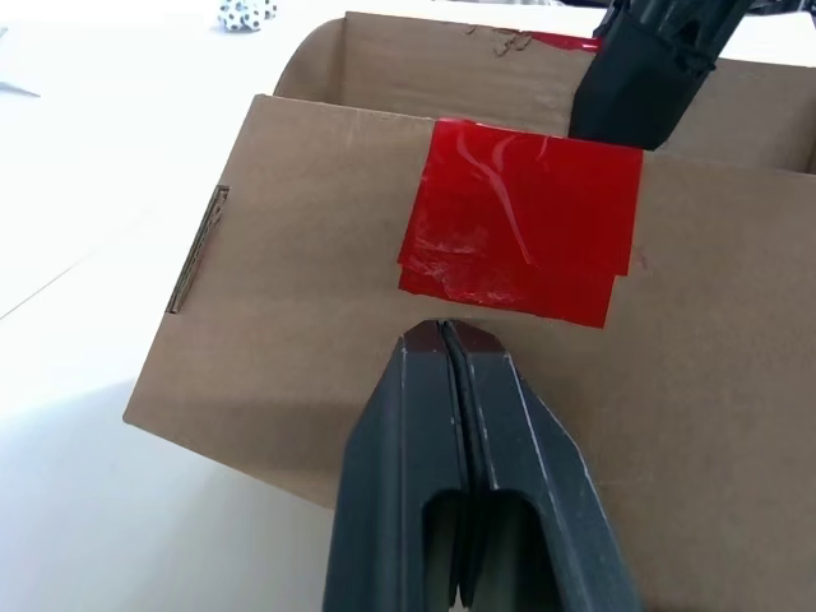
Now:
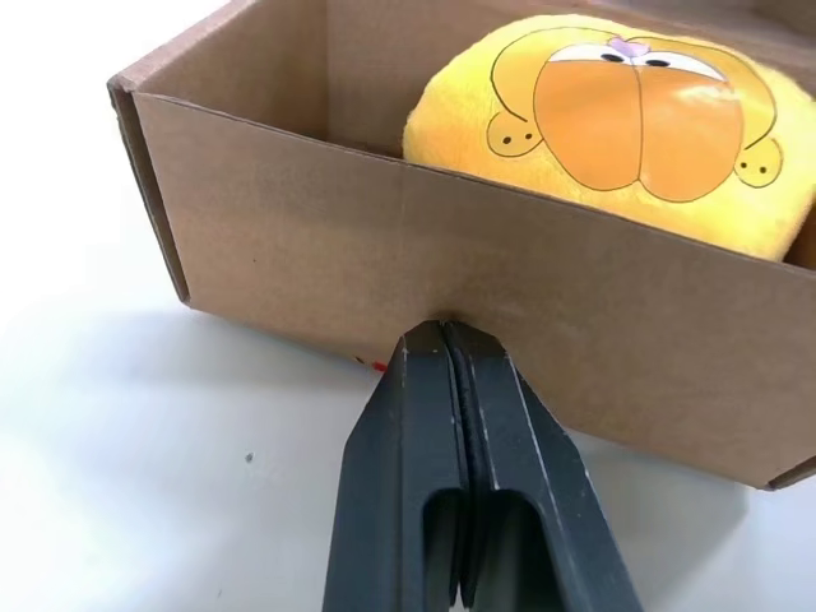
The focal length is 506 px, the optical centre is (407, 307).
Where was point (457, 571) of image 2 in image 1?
on the gripper
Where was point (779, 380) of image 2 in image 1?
out of view
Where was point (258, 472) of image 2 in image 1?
out of view
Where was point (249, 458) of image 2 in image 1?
out of view
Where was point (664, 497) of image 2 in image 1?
out of view
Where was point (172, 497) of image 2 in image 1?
out of view
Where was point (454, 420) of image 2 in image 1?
on the gripper
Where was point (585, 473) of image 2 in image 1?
on the gripper
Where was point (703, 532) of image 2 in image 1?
out of view
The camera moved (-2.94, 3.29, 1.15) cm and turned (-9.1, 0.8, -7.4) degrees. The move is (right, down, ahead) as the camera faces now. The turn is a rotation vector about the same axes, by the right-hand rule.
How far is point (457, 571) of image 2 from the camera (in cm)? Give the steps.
Same point in image 1: it moves with the camera, so can't triangulate
Depth ≈ 6.3 cm
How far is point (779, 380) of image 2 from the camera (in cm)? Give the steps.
Same point in image 1: out of view, so can't triangulate
Depth ≈ 8.6 cm
